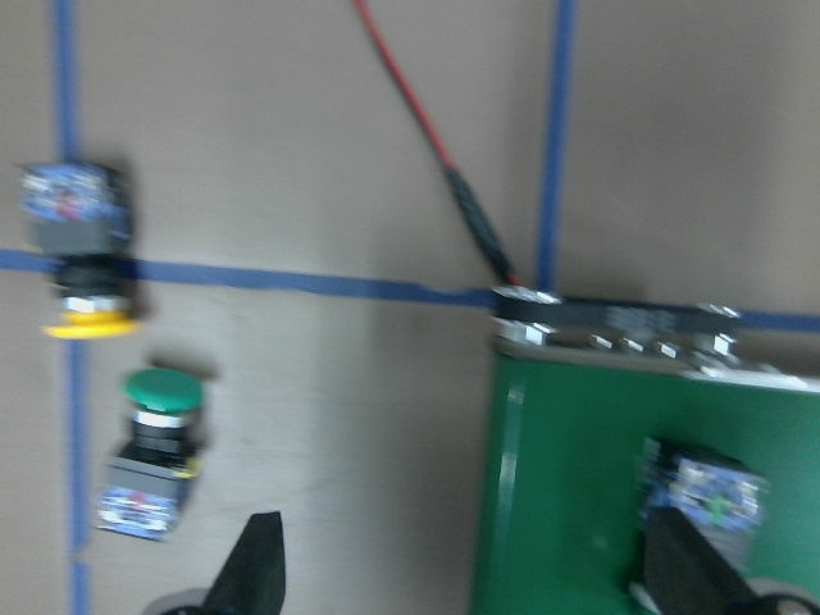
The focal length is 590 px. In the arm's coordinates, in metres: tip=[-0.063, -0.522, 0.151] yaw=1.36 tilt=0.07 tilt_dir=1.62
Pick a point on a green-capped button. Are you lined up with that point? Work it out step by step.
Green-capped button: at (160, 390)
Going straight down, the gripper lands at: (418, 390)
Offset right in the picture: about -0.125 m
Offset up in the picture: about 0.010 m
Picture right, in the arm's axes = (cos(yaw), sin(yaw)) = (cos(1.36), sin(1.36)) = (0.209, 0.978)
Picture up, in the arm's axes = (-sin(yaw), cos(yaw)) = (-0.978, 0.209)
Move = offset right * picture right + offset up * picture up = -0.125 * (0.209, 0.978) + 0.010 * (-0.978, 0.209) = (-0.036, -0.120) m
Goal = tip + move = (-0.063, -0.522) + (-0.036, -0.120) = (-0.099, -0.642) m
Distance to move = sqrt((-0.036)^2 + (-0.120)^2) = 0.125 m
Lined up (within 0.02 m)? 0.125 >= 0.02, so no
